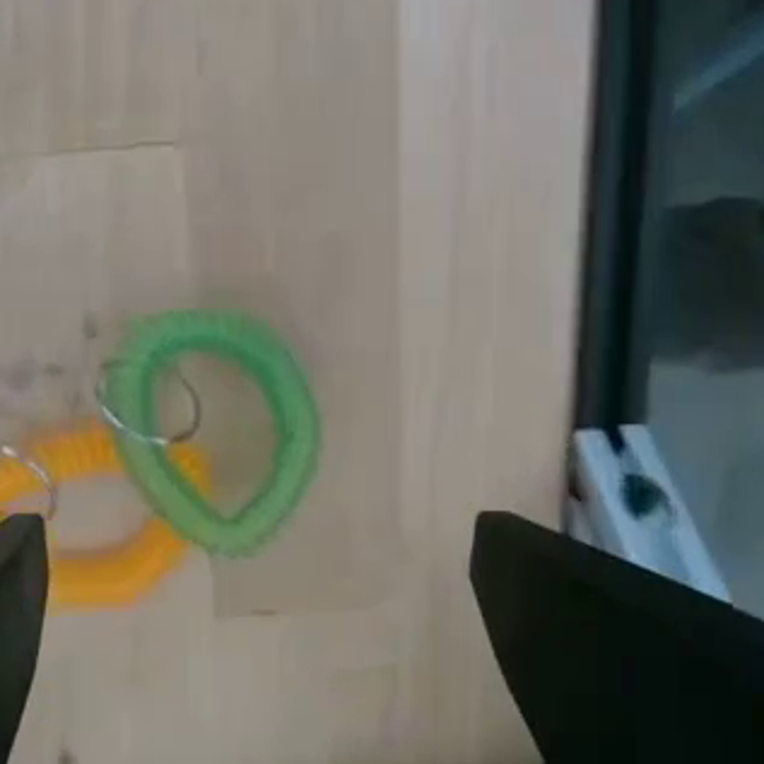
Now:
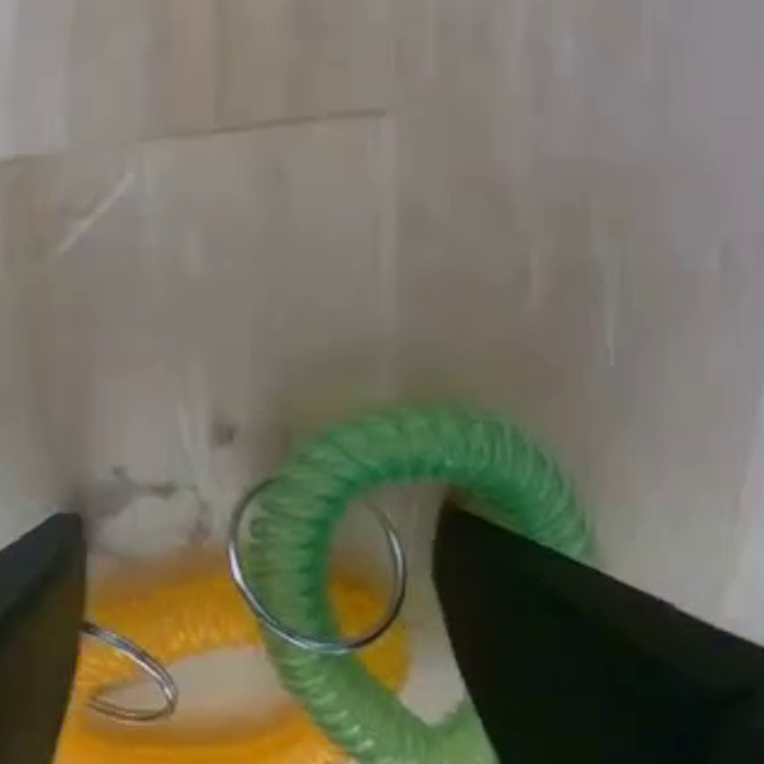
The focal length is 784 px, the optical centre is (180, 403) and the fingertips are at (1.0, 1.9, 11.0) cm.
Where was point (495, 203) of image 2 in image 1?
[242, 195]
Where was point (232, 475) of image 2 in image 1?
[95, 357]
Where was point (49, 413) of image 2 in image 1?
out of view
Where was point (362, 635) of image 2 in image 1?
[172, 436]
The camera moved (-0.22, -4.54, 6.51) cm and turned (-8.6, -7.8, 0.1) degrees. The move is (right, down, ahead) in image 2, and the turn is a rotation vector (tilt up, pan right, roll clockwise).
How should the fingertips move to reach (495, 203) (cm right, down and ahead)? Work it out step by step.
Match in image 1: (242, 195)
Lens distortion: small
With the camera's turn undone = (242, 195) rotated by (8.6, 7.8, -0.1) degrees = (357, 56)
Disparity in y = 56 - 203 = -147 px
Pixels from centre = 56 - 403 = -347 px
Depth = (focal length × move down - pixels from centre × move ahead) / disparity = (784 × (-4.54) - (-347) × 6.51) / (-147) = (-3559.36 - (-2258.97)) / (-147) = -1300.39 / (-147) = 8.8 cm
Right of the camera = (x - centre x) × depth / focal length = (495 - 180) × 8.8 / 784 = 3.5 cm
Down from the camera = (y - centre y) × depth / focal length = (203 - 403) × 8.8 / 784 = -2.2 cm
Offset = (right, down, depth) - fingertips = (3.5, -2.2, 8.8) - (1.0, 1.9, 11.0) = (2.5, -4.1, -2.2) cm
If I closed now, would that point be between the fingertips? no
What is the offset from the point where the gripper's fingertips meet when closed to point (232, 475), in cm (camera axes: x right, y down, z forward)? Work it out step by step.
Match in image 1: (95, 357)
Lens distortion: small
With the camera's turn undone = (95, 357) rotated by (8.6, 7.8, -0.1) degrees = (201, 237)
Disparity in y = 237 - 475 = -238 px
Pixels from centre = 237 - 403 = -166 px
Depth = (focal length × move down - pixels from centre × move ahead) / disparity = (784 × (-4.54) - (-166) × 6.51) / (-238) = (-3559.36 - (-1080.66)) / (-238) = -2478.7 / (-238) = 10.4 cm
Right of the camera = (x - centre x) × depth / focal length = (232 - 180) × 10.4 / 784 = 0.7 cm
Down from the camera = (y - centre y) × depth / focal length = (475 - 403) × 10.4 / 784 = 1.0 cm
Offset = (right, down, depth) - fingertips = (0.7, 1.0, 10.4) - (1.0, 1.9, 11.0) = (-0.3, -0.9, -0.6) cm
If I closed now, would that point be between the fingertips? maybe
